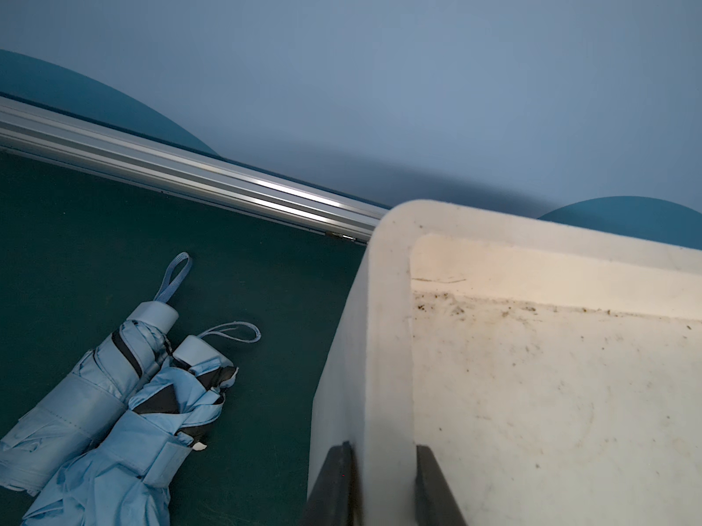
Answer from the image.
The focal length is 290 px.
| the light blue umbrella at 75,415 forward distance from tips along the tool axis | 10 centimeters |
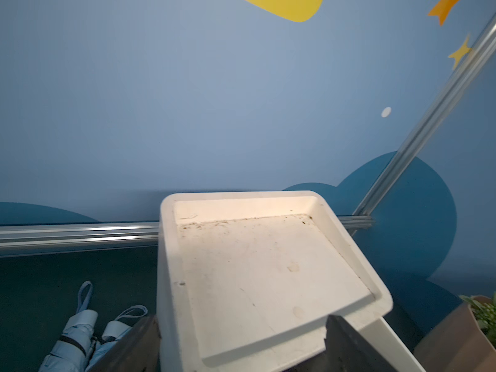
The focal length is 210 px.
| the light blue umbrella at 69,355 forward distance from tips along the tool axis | 11 centimeters |
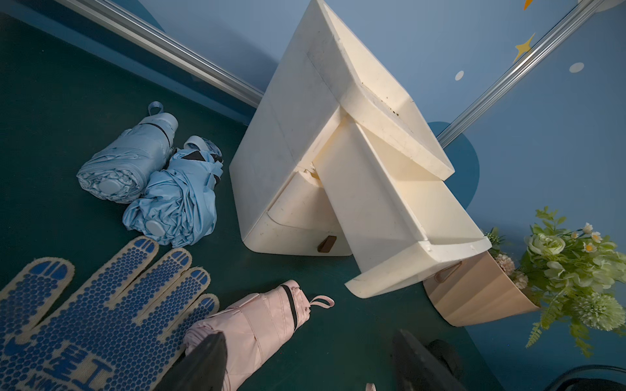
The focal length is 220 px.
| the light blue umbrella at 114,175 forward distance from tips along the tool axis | 15 centimeters |
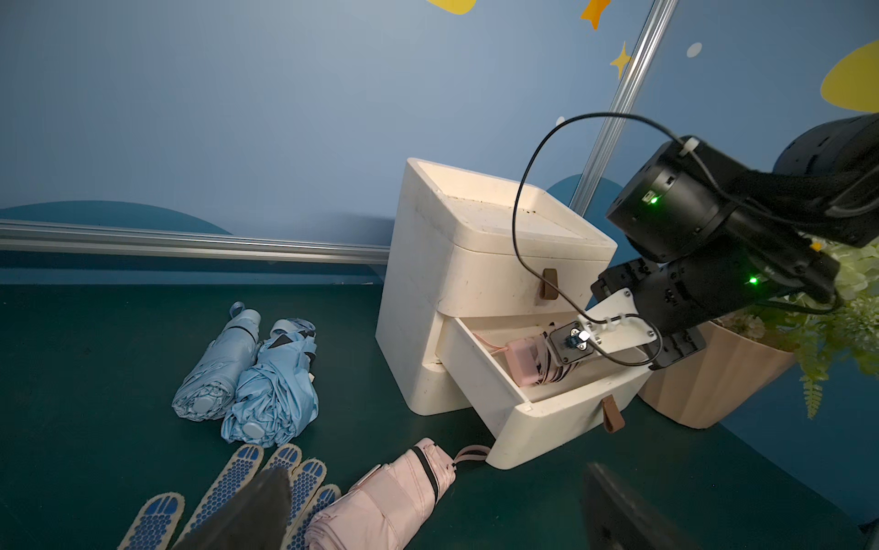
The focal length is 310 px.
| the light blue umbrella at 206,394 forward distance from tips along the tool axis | 18 centimeters |
